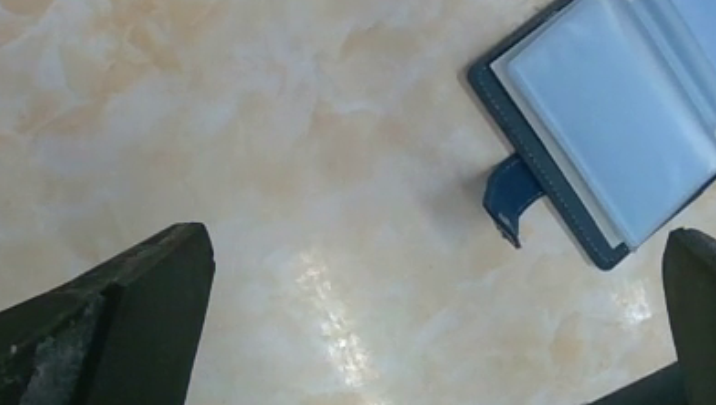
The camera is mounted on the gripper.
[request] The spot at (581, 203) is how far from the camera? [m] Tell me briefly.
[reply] The camera is 0.319 meters from the spot at (581, 203).
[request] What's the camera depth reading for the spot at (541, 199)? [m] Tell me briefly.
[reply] Close to 0.325 meters.
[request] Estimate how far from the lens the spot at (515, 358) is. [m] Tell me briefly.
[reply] Around 0.332 meters.
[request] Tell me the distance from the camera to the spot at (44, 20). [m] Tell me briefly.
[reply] The depth is 0.292 meters.
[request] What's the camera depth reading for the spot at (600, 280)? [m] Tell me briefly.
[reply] 0.333 meters.
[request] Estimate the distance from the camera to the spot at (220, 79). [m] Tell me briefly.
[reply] The camera is 0.302 meters from the spot at (220, 79).
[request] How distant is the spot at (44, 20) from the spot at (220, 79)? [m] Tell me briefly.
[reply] Around 0.065 meters, point to point.
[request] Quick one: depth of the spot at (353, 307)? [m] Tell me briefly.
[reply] About 0.320 meters from the camera.
